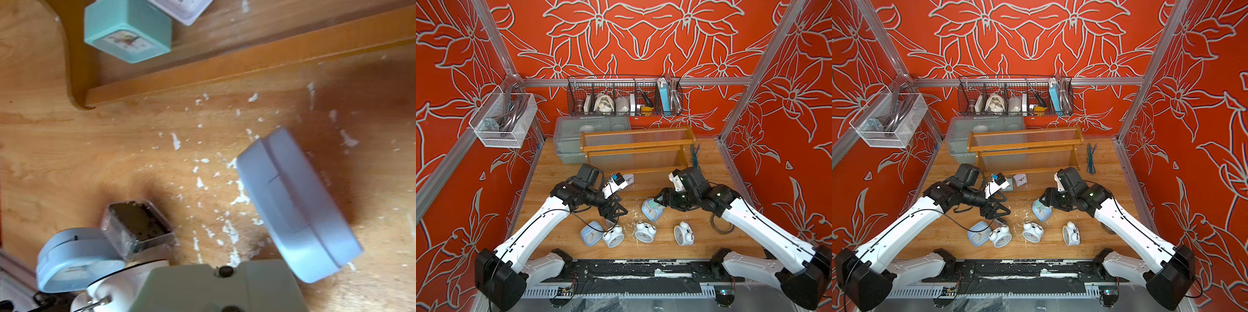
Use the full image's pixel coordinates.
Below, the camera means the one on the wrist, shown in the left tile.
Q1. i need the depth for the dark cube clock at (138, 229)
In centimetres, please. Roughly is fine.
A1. roughly 31 cm

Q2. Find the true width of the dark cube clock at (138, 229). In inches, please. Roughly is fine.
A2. roughly 3 in

